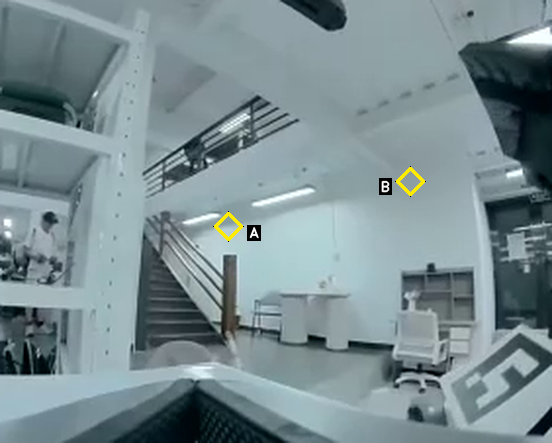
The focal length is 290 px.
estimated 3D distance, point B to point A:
3.16 m
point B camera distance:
3.93 m
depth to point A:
5.54 m
